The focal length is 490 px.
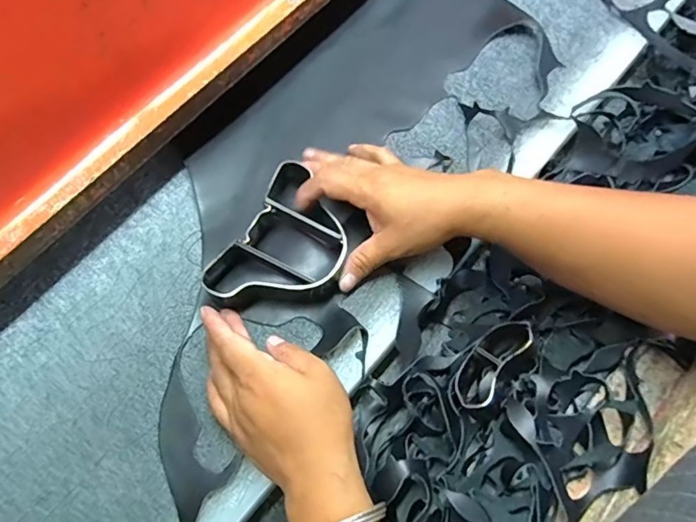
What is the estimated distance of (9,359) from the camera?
1.267 feet

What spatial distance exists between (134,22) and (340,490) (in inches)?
14.32

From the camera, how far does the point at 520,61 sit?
20.56 inches

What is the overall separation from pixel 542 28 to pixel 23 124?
0.504 metres

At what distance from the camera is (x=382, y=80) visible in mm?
508

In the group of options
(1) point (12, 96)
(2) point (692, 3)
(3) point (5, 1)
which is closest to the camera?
(3) point (5, 1)

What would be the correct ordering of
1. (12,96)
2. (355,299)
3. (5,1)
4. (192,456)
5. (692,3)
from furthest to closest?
(692,3)
(355,299)
(192,456)
(12,96)
(5,1)

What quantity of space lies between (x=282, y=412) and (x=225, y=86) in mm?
295

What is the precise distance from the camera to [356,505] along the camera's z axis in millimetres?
296

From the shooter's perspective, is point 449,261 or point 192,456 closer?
point 192,456

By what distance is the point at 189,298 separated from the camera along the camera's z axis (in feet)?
1.347

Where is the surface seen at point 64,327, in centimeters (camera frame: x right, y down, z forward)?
(-24.1, 5.7, 40.1)

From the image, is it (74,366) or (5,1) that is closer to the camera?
(5,1)

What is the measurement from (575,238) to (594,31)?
1.007 feet

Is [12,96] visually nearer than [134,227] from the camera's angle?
Yes

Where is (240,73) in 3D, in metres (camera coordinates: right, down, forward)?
(-0.099, -0.171, 0.447)

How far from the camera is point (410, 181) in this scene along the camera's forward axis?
0.393 metres

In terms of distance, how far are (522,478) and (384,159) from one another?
0.917 feet

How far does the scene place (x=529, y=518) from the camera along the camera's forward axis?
0.343m

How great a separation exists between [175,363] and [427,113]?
335 millimetres

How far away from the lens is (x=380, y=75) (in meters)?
0.511

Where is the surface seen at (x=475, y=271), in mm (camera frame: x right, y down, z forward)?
(115, 10, 455)

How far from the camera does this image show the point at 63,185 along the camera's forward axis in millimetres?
377
